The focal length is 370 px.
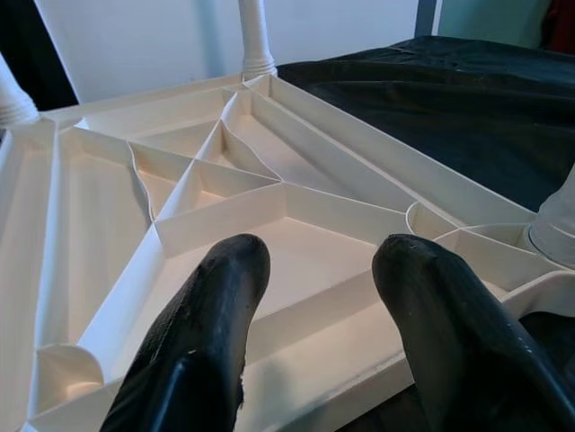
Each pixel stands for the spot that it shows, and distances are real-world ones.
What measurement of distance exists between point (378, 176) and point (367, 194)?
0.050 ft

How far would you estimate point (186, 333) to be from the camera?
6.2cm

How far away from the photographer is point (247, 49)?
501mm

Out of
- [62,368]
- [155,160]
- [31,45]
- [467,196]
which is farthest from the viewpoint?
[31,45]

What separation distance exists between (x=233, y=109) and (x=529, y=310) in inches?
13.77

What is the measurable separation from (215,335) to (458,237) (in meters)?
0.165

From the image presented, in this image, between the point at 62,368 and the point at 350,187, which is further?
the point at 350,187

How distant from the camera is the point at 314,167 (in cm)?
31.4

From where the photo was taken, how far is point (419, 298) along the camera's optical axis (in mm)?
78

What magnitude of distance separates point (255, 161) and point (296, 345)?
0.569ft

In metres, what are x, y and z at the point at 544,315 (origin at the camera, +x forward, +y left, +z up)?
(0.170, -0.116, -0.048)

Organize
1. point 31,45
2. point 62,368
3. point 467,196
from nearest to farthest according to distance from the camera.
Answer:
point 62,368 → point 467,196 → point 31,45

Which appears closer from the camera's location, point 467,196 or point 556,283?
point 556,283

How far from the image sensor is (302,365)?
0.511ft

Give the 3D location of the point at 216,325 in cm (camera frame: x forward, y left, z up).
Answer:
(6.4, 1.3, -2.0)

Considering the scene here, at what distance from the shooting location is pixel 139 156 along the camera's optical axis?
0.305 meters

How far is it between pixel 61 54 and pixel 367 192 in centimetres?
45.1

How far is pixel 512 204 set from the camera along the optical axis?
0.197 meters

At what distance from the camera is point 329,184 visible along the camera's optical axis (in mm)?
289

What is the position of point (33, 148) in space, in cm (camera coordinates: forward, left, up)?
(35.0, 24.8, 6.1)

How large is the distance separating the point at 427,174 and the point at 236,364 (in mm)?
209

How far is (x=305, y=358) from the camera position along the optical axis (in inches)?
6.23

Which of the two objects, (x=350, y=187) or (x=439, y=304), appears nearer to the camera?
(x=439, y=304)
